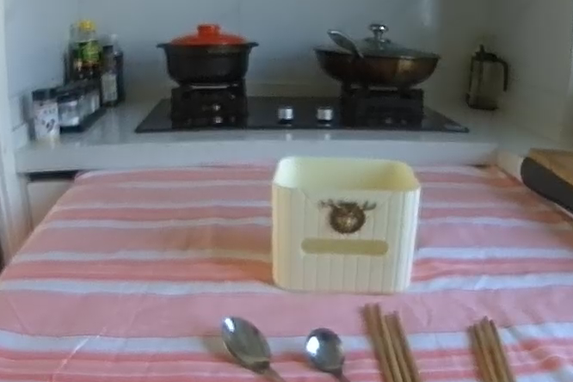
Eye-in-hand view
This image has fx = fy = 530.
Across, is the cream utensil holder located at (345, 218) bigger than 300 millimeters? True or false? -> false
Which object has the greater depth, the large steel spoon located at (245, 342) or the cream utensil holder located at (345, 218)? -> cream utensil holder
